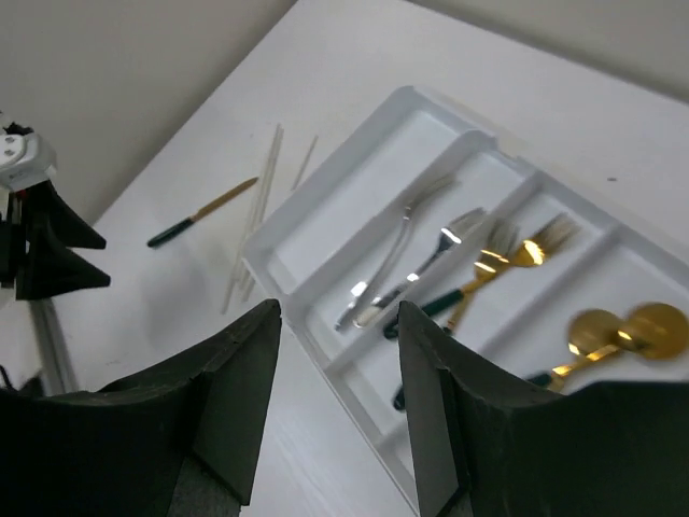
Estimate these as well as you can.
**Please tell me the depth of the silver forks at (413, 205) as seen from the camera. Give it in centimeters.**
43.3

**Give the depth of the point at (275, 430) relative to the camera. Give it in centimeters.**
42.1

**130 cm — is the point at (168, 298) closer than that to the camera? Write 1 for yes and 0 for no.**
1

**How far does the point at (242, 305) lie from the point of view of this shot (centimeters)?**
50.1

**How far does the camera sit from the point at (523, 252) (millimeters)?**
373

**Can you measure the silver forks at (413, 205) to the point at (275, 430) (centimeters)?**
26.7

